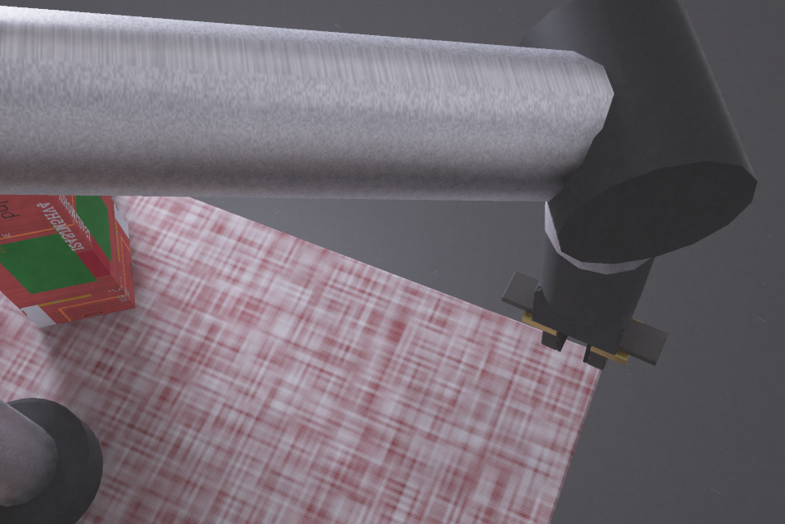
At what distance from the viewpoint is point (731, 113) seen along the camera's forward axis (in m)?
1.57

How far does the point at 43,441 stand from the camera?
0.54m

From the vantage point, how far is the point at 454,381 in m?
0.61

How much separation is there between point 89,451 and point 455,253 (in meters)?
0.95

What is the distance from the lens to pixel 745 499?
1.26m

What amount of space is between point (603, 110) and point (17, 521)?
0.45 meters

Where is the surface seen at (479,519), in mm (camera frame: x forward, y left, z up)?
(568, -58, -171)

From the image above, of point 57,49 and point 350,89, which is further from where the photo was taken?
point 350,89

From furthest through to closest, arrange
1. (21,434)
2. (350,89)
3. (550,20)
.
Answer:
(21,434) → (550,20) → (350,89)

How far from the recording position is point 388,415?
0.60 meters

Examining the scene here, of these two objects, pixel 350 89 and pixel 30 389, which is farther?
pixel 30 389

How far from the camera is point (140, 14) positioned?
170.4cm

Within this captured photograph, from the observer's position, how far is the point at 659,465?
1286mm

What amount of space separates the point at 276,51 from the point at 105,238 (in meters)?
0.38

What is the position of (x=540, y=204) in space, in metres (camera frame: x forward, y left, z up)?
(1.491, -0.258, 0.101)

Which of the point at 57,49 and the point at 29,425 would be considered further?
the point at 29,425

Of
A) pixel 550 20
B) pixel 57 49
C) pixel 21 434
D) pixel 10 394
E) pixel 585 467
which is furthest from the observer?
pixel 585 467

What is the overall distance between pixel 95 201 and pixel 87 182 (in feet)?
1.19

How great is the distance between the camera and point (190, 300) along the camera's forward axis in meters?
0.64

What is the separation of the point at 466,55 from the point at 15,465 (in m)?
0.39

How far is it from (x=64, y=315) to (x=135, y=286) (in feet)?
0.18

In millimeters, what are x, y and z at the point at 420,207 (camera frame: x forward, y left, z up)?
(1493, -49, 95)

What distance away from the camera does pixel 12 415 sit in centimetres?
50.2
